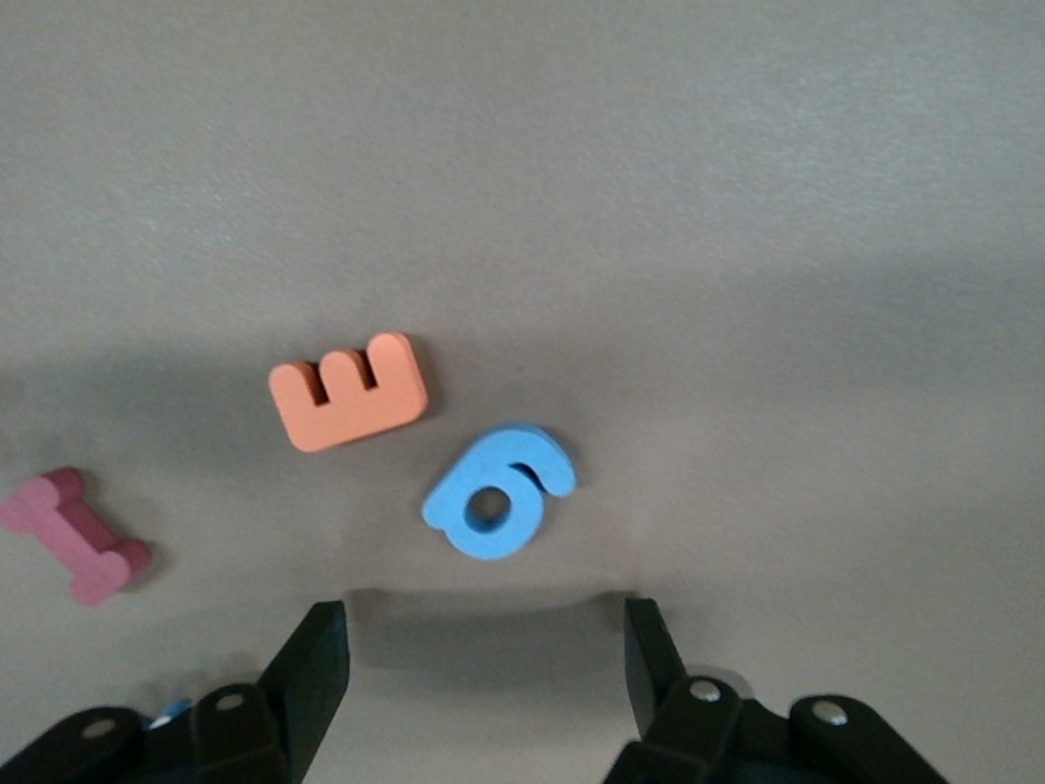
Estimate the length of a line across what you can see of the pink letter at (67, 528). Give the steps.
Physical size ≈ 3.3 cm
Opposite edges: (26, 482), (123, 589)
Apparent size = √((123 − 26)² + (589 − 482)²) = 144 px
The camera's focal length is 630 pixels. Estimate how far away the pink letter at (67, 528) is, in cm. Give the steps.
Distance from the camera = focal length × physical size / apparent size = 630 × 3.3 / 144 = 14.4 cm
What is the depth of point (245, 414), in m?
0.149
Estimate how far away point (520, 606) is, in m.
0.156
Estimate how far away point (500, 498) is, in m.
0.150
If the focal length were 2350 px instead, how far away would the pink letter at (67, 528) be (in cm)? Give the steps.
Distance from the camera = focal length × physical size / apparent size = 2350 × 3.3 / 144 = 53.9 cm
